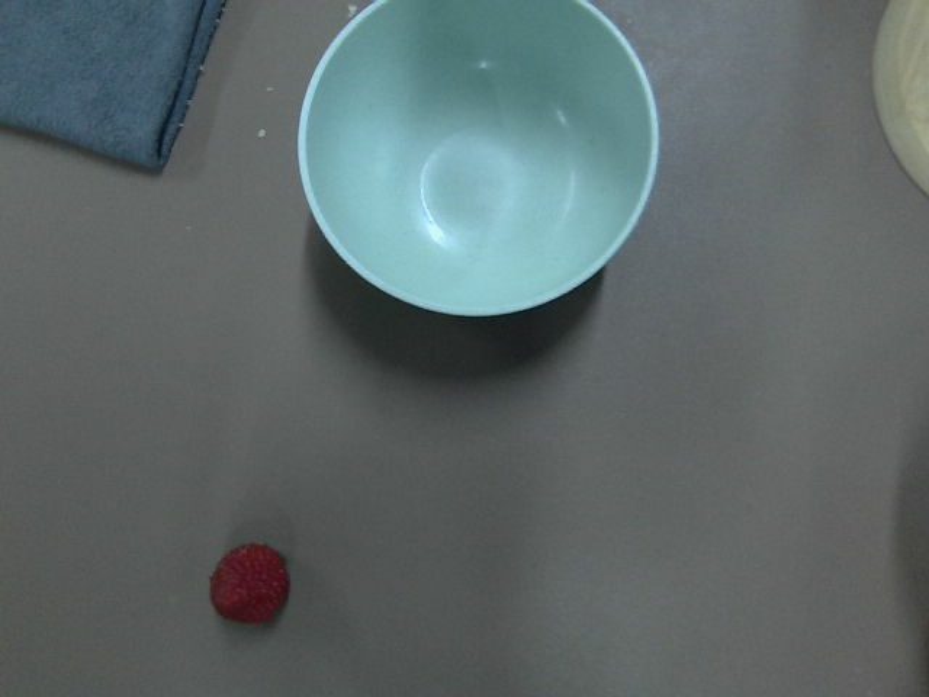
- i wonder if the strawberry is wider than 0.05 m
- No
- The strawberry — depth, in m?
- 0.273 m
